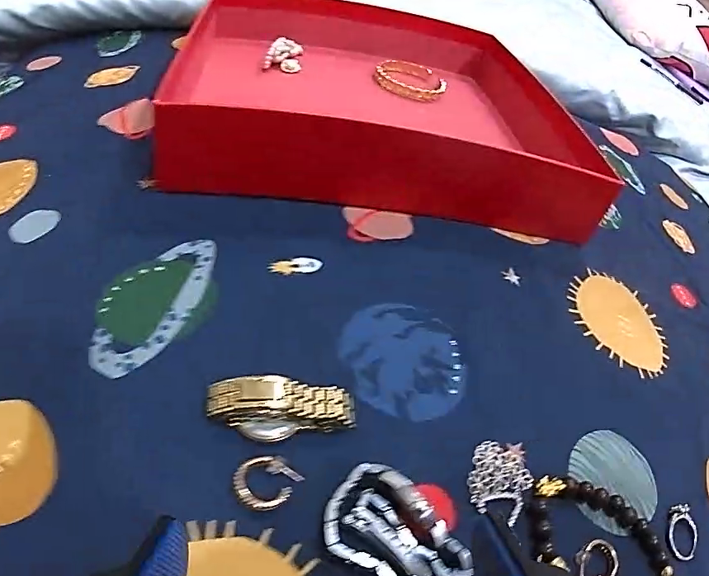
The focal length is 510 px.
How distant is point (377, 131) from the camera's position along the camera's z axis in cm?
22.0

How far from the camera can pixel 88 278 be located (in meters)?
0.187

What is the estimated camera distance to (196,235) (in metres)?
0.216

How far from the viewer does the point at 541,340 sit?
0.724 ft

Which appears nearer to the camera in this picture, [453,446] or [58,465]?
[58,465]

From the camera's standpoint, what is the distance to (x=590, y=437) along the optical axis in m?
0.191

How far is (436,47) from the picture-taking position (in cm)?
41.7

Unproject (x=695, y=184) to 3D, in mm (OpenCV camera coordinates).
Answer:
(422, -150, 524)

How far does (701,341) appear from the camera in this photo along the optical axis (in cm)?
26.3

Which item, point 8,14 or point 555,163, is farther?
point 8,14

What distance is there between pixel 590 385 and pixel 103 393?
20.1 centimetres

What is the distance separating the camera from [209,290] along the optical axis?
196mm

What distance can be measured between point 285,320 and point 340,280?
3.4cm

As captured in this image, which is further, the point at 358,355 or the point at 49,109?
the point at 49,109

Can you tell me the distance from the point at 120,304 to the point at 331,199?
0.113 meters

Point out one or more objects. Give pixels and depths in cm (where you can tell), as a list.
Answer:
- gold watch [280,408]: 15.7 cm
- gold hoop [263,484]
- gold bangle [412,77]
- red tray [376,179]: 24.1 cm
- crystal brooch [500,476]: 16.9 cm
- silver watch [397,534]: 13.8 cm

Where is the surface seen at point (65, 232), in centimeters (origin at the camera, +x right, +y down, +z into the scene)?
(-12.8, -3.0, 20.3)

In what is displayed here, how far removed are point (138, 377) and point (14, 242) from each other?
0.100 m
